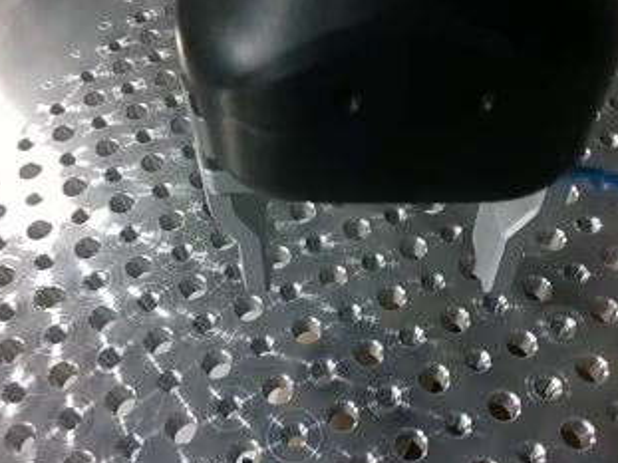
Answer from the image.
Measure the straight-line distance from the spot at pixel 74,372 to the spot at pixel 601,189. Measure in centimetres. 18.0 centimeters.
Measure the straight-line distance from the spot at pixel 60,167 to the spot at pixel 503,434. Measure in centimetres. 17.7 centimeters.
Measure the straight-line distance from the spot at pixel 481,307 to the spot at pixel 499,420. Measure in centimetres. 3.4 centimeters.
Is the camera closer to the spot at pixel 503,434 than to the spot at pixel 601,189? Yes.
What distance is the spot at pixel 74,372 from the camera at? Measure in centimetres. 18.1 centimeters.
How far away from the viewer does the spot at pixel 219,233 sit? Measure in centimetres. 20.7 centimeters.
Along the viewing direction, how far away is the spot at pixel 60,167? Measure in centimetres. 22.8 centimeters.
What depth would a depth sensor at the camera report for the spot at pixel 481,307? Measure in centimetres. 18.3 centimeters.
